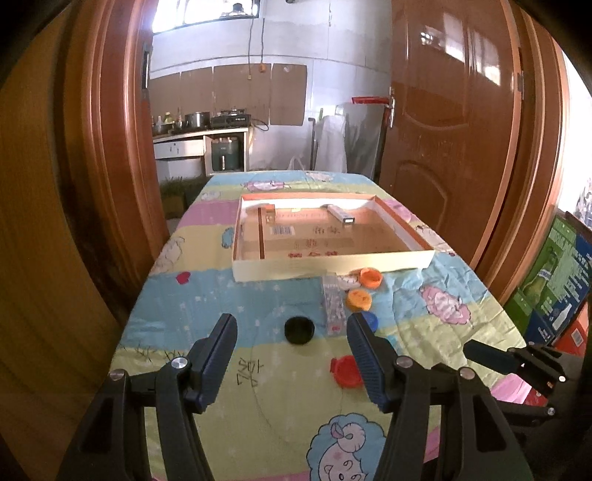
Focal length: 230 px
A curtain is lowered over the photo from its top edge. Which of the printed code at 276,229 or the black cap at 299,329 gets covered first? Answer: the printed code
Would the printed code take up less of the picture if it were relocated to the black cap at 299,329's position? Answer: no
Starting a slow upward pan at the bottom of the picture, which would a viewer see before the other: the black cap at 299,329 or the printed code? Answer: the black cap
